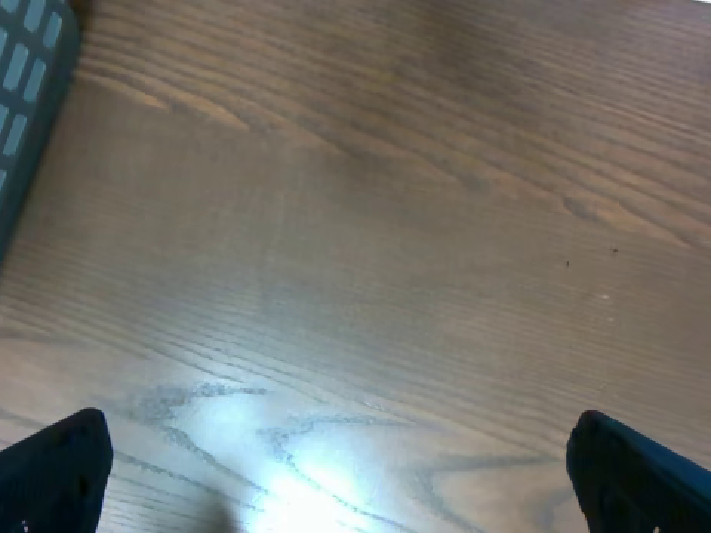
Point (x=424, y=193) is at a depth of 14.3 inches.
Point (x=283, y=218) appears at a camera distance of 14.1 inches.
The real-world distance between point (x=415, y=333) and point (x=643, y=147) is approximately 8.9 inches.
